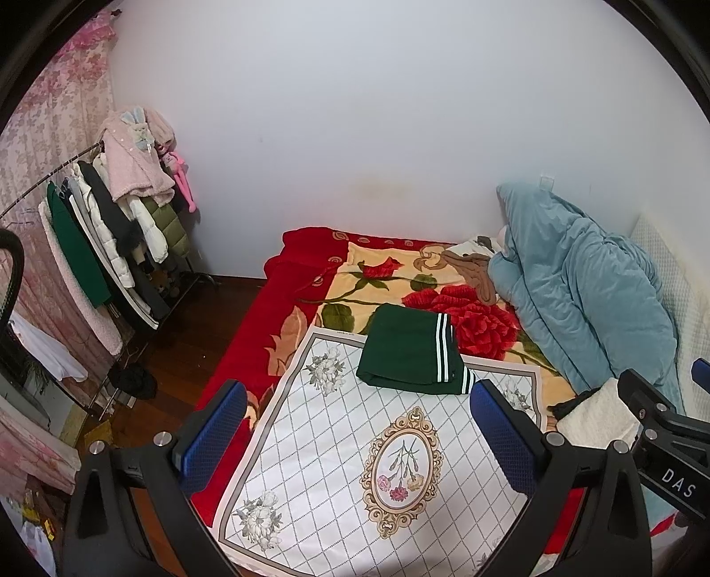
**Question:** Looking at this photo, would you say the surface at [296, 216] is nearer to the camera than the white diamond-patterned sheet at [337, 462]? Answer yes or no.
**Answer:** no

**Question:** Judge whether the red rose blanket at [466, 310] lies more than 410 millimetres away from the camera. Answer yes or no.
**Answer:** yes

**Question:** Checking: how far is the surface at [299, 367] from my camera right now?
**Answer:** ~801 millimetres

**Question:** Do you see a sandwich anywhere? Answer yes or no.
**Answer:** no

